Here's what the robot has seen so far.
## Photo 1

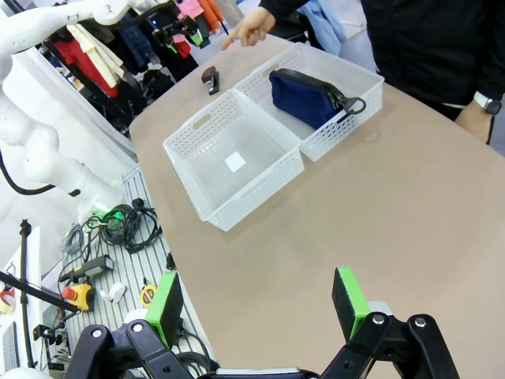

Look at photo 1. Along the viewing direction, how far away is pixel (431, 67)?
497 mm.
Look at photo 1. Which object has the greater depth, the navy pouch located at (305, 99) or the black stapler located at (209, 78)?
The black stapler.
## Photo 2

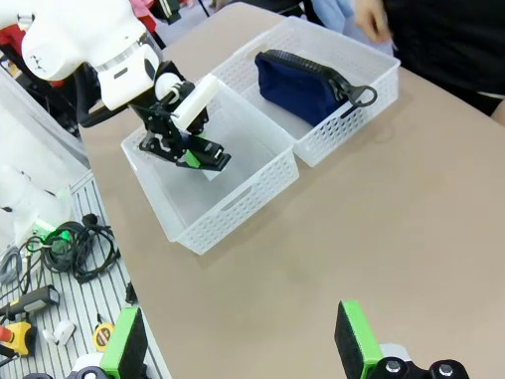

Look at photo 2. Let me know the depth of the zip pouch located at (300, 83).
552 mm.
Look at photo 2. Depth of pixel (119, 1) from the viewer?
374 mm.
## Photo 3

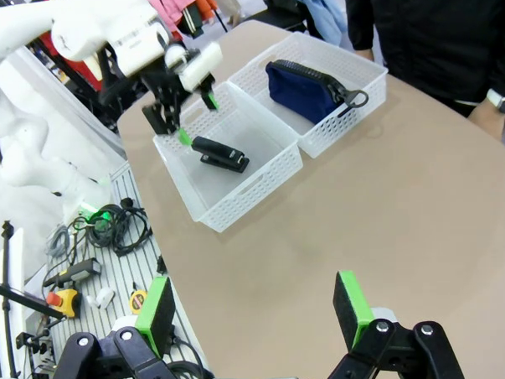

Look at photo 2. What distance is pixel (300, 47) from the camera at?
711 mm.
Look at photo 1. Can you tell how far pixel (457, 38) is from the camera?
393 mm.
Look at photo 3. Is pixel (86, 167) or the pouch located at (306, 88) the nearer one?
The pouch located at (306, 88).
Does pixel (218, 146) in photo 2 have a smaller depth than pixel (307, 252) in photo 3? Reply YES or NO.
NO.
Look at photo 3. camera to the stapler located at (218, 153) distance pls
584 mm.
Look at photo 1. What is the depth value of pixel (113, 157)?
1918 mm.
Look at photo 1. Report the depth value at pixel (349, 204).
458 mm.
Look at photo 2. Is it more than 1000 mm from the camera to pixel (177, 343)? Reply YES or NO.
NO.
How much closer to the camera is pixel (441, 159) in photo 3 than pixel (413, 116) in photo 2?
94 mm.
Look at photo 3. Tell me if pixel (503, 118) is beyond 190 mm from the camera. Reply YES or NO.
YES.
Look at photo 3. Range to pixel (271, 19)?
1983 mm.
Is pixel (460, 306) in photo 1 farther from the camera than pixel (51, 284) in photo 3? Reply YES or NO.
NO.
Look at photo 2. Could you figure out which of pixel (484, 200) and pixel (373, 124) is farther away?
Pixel (373, 124).
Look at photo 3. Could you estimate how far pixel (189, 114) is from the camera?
662 mm.
